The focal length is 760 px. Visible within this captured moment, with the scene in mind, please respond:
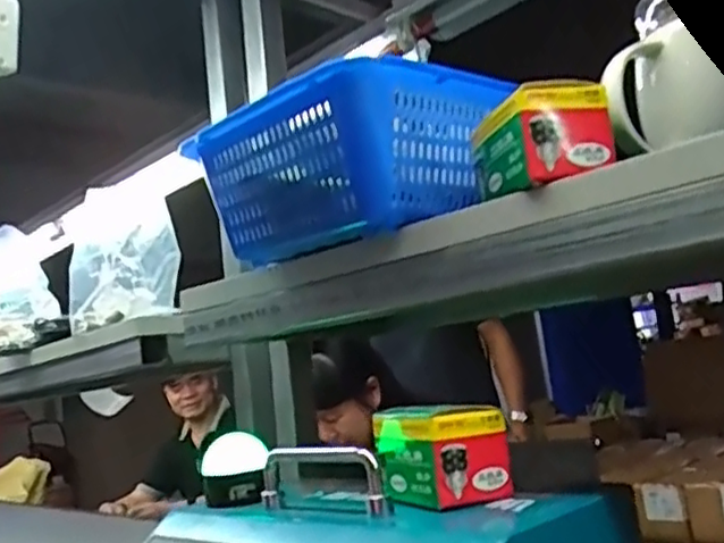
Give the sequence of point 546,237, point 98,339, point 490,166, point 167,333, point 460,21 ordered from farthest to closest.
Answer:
1. point 460,21
2. point 98,339
3. point 167,333
4. point 490,166
5. point 546,237

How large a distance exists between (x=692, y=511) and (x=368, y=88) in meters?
1.815

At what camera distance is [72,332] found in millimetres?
905

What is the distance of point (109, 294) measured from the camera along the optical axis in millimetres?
895

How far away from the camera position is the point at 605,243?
36.9cm

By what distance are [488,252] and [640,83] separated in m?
0.152

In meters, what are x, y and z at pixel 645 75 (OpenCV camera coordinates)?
(0.171, -0.118, 0.456)

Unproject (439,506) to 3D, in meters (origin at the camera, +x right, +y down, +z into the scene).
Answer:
(0.044, 0.132, 0.425)

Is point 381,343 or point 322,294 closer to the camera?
point 322,294

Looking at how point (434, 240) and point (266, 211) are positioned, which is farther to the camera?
point (266, 211)

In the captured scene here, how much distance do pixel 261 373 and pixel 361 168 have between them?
35.5 centimetres

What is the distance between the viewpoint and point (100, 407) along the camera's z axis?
1.529 metres

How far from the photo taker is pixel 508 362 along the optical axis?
217.9 cm

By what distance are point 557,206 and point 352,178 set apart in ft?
0.427

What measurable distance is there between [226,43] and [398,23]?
0.844 ft

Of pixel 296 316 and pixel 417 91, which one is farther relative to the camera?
pixel 296 316

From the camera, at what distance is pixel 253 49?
2.595ft

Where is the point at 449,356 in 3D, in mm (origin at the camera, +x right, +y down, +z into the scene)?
(248, 238, 2133)

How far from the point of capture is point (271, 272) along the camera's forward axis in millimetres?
565

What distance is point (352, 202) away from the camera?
1.516 feet

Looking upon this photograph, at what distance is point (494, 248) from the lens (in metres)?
0.422

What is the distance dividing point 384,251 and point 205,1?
0.511 meters

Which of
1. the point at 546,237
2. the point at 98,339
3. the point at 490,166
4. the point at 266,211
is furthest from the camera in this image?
the point at 98,339
